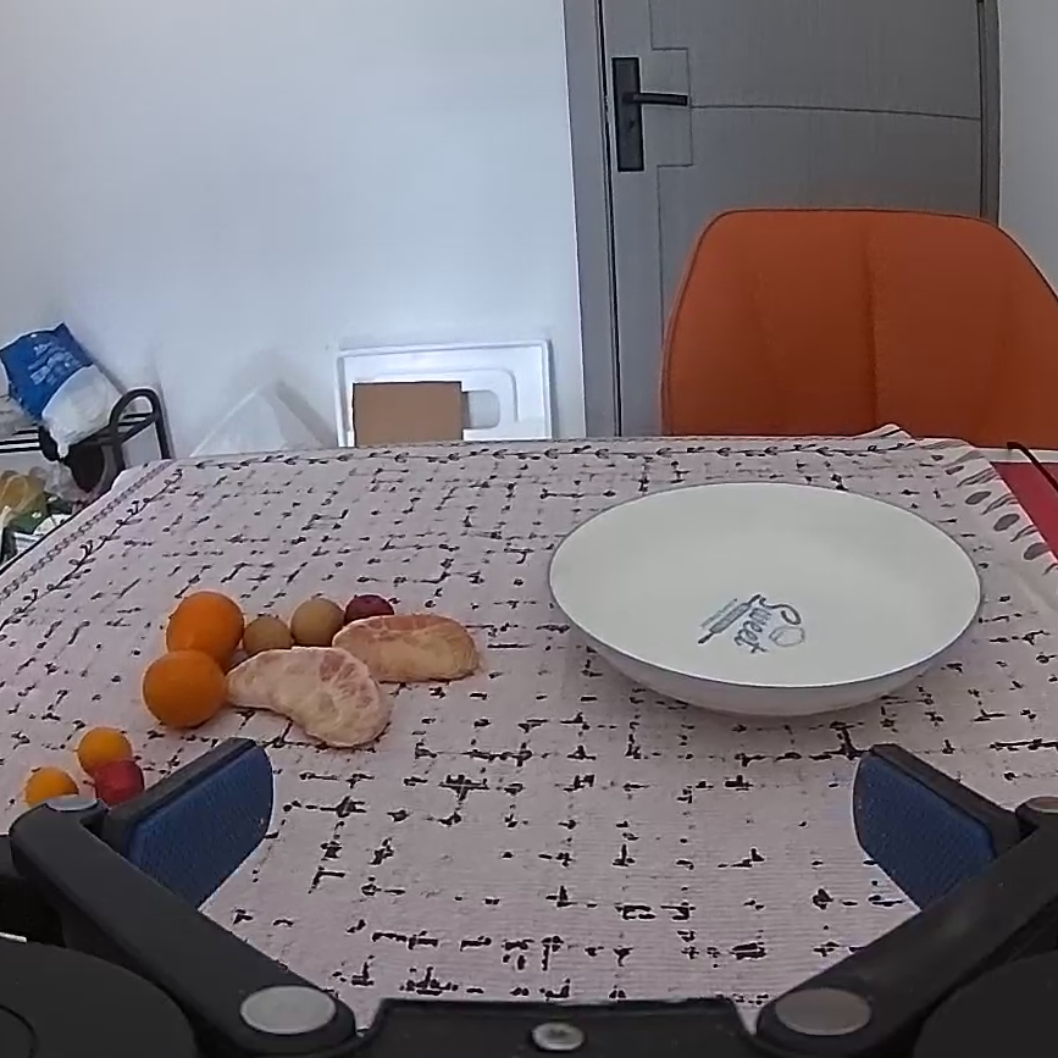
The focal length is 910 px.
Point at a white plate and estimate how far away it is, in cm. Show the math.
Location: (725, 597)
Opposite edges: (555, 600), (979, 600)
Apparent size = 979 - 555 = 424 px
Physical size: about 19.6 cm
Distance from the camera = focal length * physical size / apparent size = 910 * 19.6 / 424 = 42.1 cm
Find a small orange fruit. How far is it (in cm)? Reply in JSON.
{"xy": [182, 691], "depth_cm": 38.0}
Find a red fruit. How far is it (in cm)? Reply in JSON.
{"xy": [115, 773], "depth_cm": 33.0}
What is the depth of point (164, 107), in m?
1.750
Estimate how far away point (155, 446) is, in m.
2.050
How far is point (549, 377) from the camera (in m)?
1.917
